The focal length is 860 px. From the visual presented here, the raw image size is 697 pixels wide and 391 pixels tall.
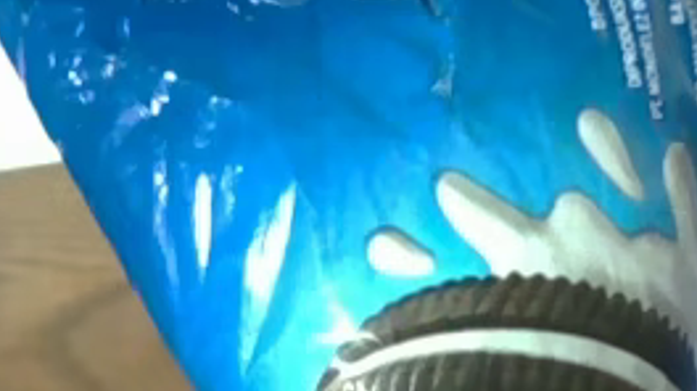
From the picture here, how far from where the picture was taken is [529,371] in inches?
2.46

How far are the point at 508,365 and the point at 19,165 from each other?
1.596ft

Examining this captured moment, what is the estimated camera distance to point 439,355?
6.4 centimetres

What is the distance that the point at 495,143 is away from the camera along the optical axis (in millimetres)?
69

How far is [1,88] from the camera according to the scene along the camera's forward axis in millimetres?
414

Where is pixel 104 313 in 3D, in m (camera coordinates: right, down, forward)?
(-0.116, 0.058, 0.429)

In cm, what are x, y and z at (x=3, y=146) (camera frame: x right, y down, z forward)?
(-17.9, -2.4, 48.5)

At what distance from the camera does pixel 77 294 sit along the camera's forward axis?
444 mm

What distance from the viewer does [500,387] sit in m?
0.062

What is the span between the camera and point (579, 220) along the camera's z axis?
6.6cm

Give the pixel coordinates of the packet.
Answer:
(447,143)

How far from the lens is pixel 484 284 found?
0.065m

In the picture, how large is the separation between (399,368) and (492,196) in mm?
15
